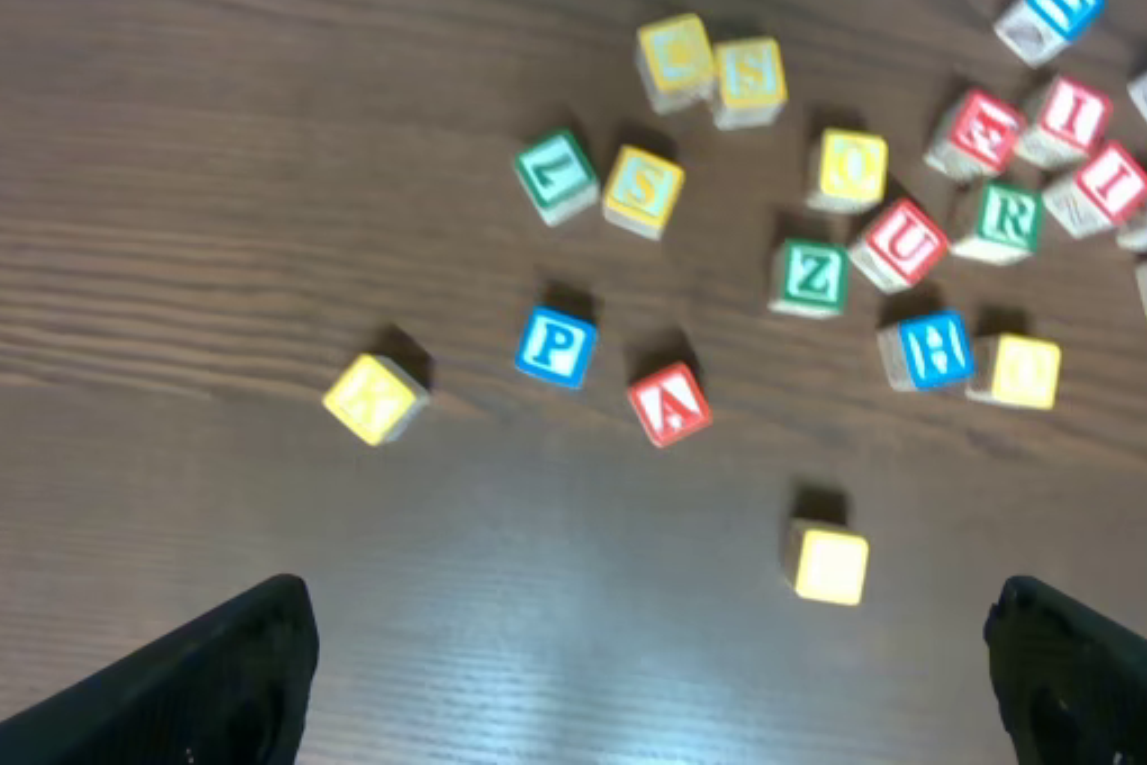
<question>If the block near 374,397 were nudged away from the picture's centre line, which way would it travel, left or right?
Options: right | left</question>
<answer>left</answer>
<question>If the yellow cube near 828,547 were pushed directly away from the block near 374,397, would it move to the right or left in the image?
Options: left | right</question>
<answer>right</answer>
<question>If the camera pans left, will the yellow cube near 828,547 drift toward the middle of the frame?
Options: no | yes</question>
<answer>no</answer>
<question>Scanning this photo from bottom to top, which of the yellow cube near 828,547 or the block near 374,397 do you reach last?
Options: the block | the yellow cube</question>
<answer>the block</answer>
